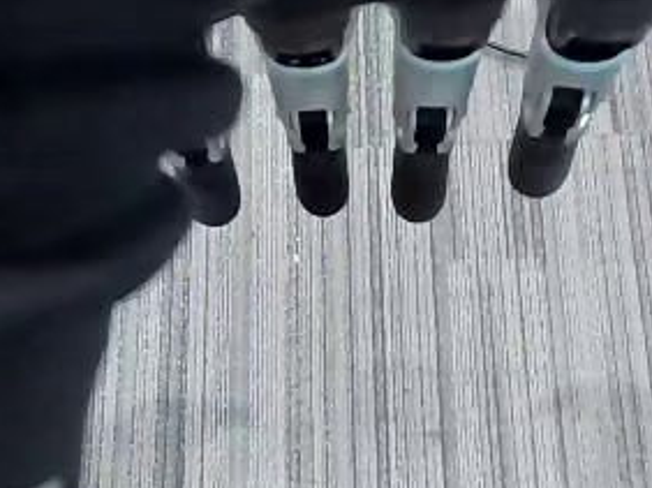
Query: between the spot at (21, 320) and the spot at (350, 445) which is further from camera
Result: spot at (350, 445)
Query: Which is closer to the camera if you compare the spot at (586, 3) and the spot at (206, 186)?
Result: spot at (586, 3)
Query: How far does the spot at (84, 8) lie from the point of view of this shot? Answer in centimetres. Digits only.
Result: 5.6
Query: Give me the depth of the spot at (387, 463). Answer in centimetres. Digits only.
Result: 58.9
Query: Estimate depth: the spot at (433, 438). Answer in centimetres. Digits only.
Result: 59.3
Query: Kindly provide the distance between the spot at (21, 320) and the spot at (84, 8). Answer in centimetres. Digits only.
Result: 2.4
